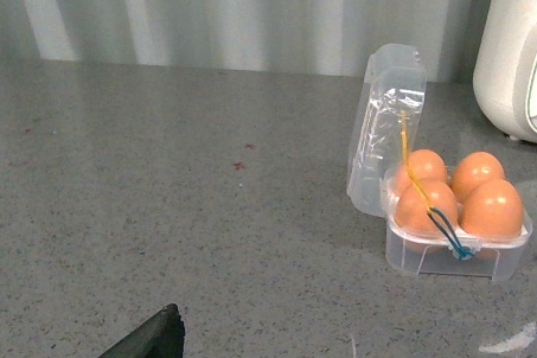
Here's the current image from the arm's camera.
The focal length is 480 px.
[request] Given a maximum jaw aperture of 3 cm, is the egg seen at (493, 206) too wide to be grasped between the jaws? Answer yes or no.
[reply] yes
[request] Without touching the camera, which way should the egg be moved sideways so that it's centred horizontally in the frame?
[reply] left
